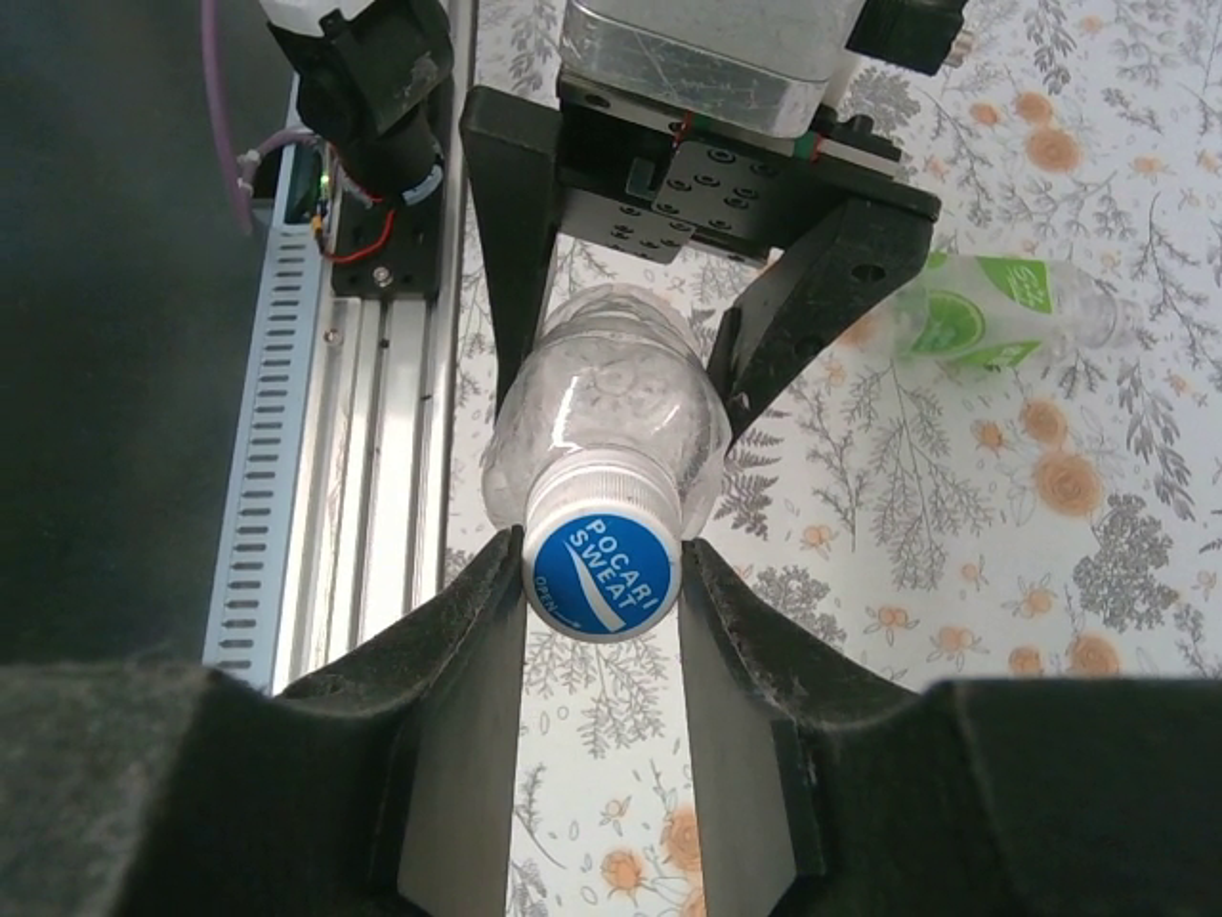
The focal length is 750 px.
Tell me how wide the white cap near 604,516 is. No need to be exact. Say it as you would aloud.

three centimetres

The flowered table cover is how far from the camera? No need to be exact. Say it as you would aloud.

forty-five centimetres

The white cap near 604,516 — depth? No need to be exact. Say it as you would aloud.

thirteen centimetres

